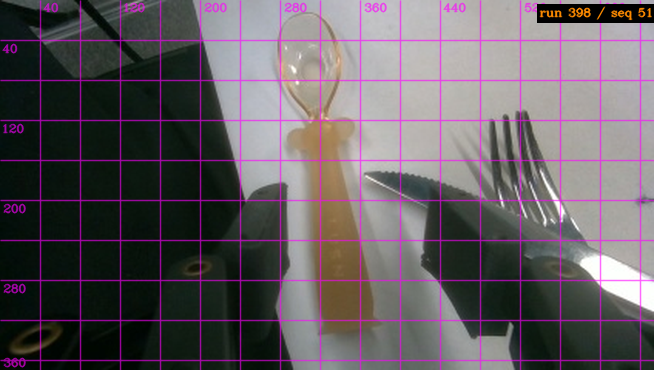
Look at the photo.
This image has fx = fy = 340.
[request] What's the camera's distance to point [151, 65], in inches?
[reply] 11.3 in
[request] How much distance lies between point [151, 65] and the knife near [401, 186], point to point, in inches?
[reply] 10.2 in
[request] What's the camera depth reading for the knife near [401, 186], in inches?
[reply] 5.1 in
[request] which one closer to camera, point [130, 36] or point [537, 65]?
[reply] point [537, 65]
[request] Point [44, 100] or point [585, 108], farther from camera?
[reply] point [44, 100]
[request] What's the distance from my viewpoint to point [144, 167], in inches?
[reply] 6.3 in
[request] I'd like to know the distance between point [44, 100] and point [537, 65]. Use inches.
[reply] 9.1 in
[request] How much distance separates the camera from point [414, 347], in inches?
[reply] 4.5 in
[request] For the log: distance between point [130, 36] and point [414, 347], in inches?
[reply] 46.2 in
